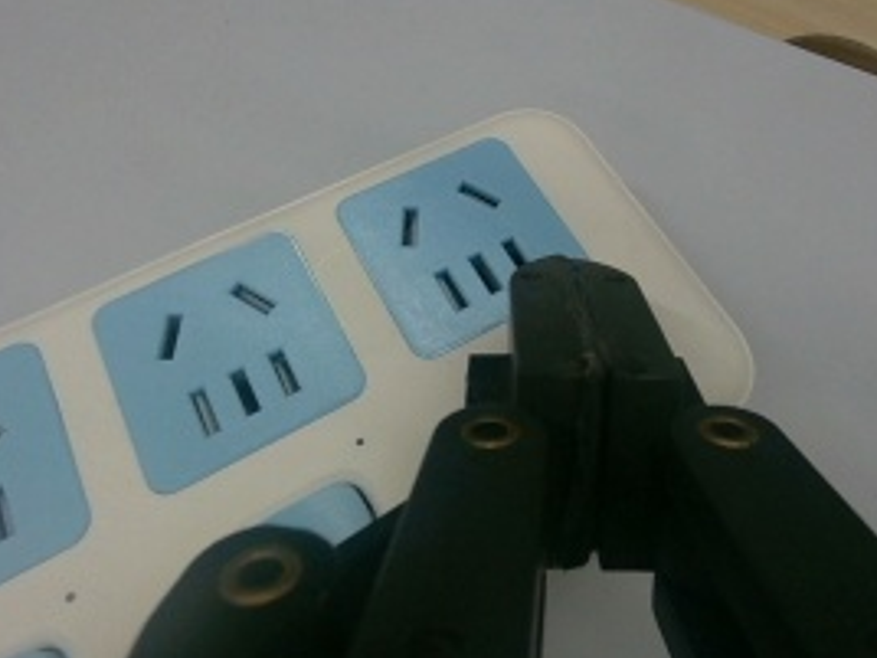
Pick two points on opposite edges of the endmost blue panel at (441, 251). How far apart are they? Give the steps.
Physical span: about 3.3 cm
Edge pixels: (376, 289), (541, 195)
Span in pixels = sqrt((541 - 376)^2 + (289 - 195)^2) = 190 px
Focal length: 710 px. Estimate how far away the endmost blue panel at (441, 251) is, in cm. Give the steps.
Depth = focal length * physical span / span in pixels = 710 * 3.3 / 190 = 12.3 cm
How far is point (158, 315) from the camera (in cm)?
11.2
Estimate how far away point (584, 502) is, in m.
0.078
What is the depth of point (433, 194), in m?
0.125
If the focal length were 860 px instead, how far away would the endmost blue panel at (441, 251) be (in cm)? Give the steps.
Depth = focal length * physical span / span in pixels = 860 * 3.3 / 190 = 14.9 cm
